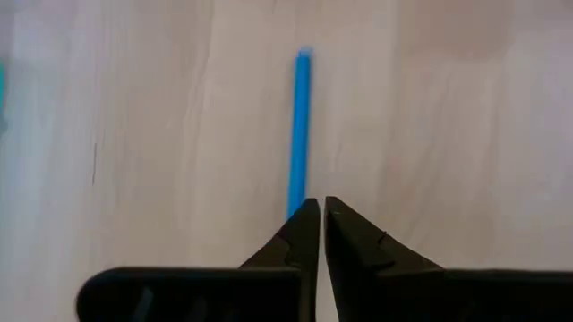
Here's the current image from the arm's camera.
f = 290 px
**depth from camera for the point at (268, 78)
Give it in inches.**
From where the picture was taken, the point at (268, 78) is about 5.4 in away.

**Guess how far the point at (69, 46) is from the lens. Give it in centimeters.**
The depth of the point at (69, 46) is 16.4 cm.

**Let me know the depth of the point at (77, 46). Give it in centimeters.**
In camera coordinates, the point at (77, 46) has a depth of 16.3 cm.

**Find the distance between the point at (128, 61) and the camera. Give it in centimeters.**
Seen from the camera, the point at (128, 61) lies at a depth of 15.5 cm.

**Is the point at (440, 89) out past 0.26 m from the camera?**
no

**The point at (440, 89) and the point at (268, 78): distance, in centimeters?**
The direct distance between the point at (440, 89) and the point at (268, 78) works out to 7.6 cm.

